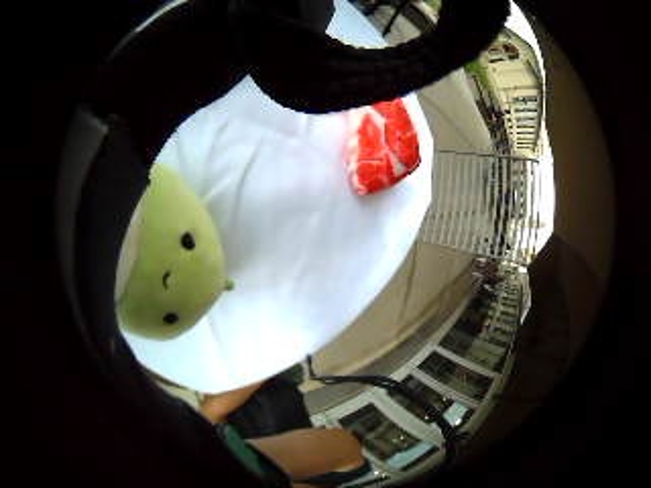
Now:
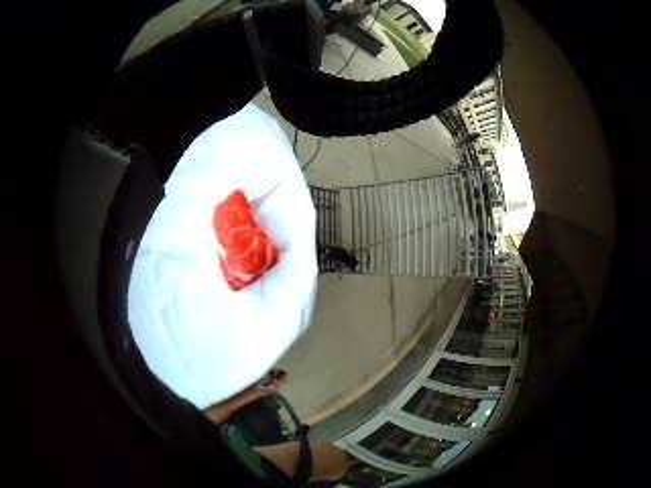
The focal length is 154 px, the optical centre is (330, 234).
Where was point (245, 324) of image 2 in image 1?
[352, 246]
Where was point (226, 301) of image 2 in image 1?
[340, 202]
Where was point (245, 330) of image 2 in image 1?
[348, 257]
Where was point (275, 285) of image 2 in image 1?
[400, 198]
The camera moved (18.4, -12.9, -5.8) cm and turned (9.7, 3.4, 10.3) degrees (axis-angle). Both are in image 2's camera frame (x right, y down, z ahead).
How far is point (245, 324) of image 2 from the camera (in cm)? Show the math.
Same point in image 1: (352, 246)
Lens distortion: too large to triangulate
Depth: about 24.3 cm
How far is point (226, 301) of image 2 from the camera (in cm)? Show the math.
Same point in image 1: (340, 202)
Lens distortion: too large to triangulate
Depth: about 23.0 cm
